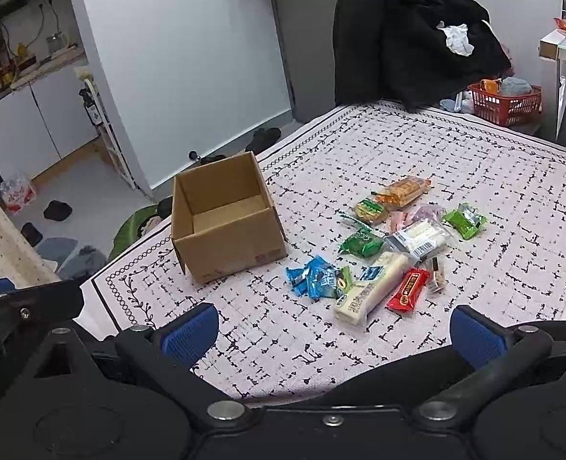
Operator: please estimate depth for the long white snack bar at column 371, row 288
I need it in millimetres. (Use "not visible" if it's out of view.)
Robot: 419 millimetres from the camera.
